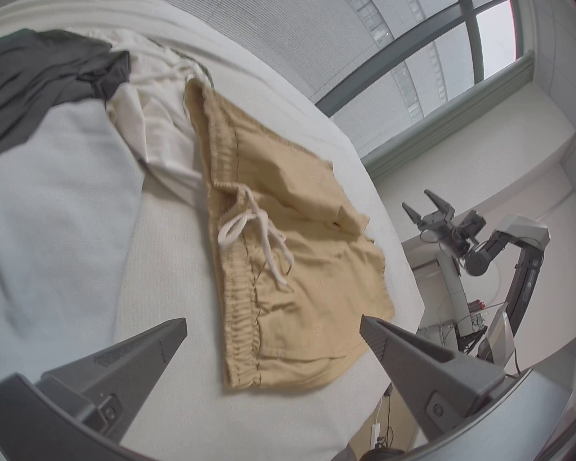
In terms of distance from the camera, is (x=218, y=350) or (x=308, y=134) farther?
(x=308, y=134)

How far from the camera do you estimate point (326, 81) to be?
1171 mm

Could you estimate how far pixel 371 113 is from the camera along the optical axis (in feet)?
4.576

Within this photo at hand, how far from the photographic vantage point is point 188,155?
6.26 inches

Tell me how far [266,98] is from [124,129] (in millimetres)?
472

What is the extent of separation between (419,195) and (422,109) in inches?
34.29

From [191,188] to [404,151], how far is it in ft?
7.085

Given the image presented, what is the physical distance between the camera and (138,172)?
12.6 centimetres

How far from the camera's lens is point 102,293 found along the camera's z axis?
0.274ft

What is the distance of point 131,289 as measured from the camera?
10.3 cm

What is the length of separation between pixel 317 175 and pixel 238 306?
37.9 cm

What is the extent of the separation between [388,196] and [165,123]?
2.257 meters

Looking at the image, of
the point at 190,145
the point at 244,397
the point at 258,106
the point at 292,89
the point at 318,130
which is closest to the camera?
the point at 244,397

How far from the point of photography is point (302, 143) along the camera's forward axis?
485mm

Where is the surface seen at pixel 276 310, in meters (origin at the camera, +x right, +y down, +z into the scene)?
(-0.010, 0.078, 0.174)

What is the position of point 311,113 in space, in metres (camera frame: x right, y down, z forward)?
(0.120, -0.563, 0.813)

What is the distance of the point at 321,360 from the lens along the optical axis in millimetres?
193

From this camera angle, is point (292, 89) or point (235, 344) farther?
point (292, 89)

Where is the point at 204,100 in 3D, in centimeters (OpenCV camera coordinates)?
(-8.7, -14.0, 16.3)

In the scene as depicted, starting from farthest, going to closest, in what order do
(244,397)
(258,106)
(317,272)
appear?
(258,106)
(317,272)
(244,397)

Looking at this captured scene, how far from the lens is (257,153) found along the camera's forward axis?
7.27 inches

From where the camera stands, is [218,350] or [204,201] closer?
[218,350]

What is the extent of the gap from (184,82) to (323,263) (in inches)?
12.24
